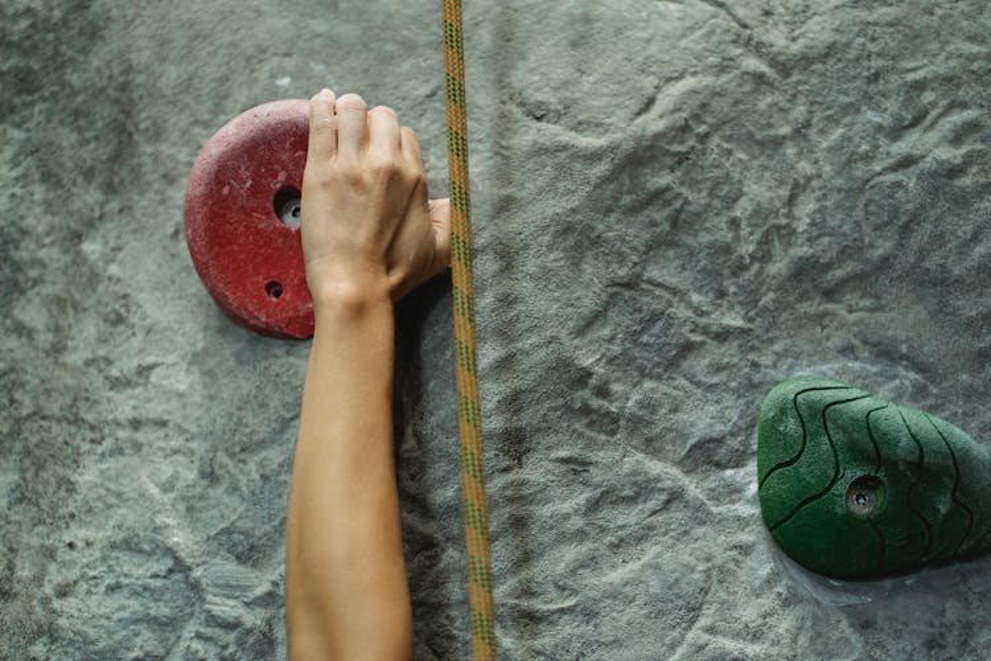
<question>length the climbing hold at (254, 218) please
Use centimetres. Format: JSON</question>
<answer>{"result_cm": 16}</answer>
